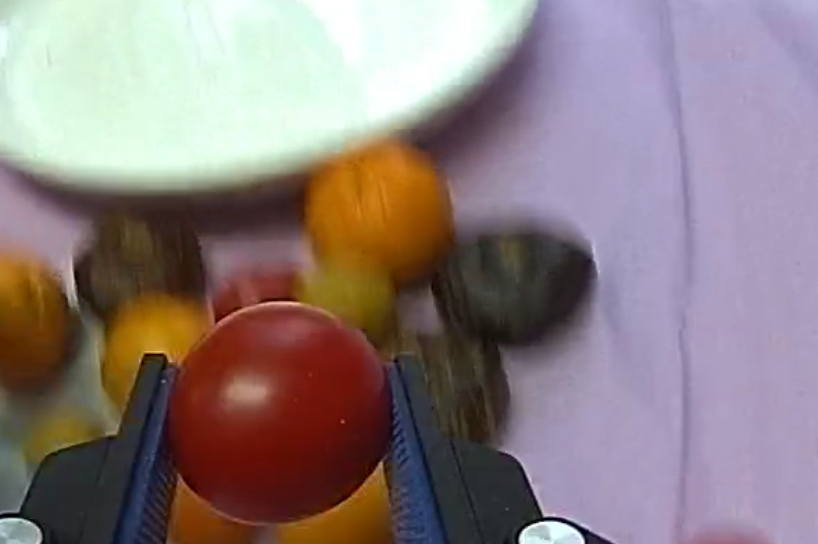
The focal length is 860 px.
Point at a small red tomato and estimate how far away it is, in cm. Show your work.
Location: (265, 281)
Edge pixels: (211, 300), (298, 276)
Span in pixels = √((298 - 211)² + (300 - 276)²) = 90 px
Physical span ≈ 2.6 cm
Depth = focal length × physical span / span in pixels = 860 × 2.6 / 90 = 24.8 cm
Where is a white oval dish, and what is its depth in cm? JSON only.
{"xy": [243, 17], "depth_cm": 38.0}
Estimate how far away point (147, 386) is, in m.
0.111
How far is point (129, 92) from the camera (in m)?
0.354
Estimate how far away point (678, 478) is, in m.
0.198
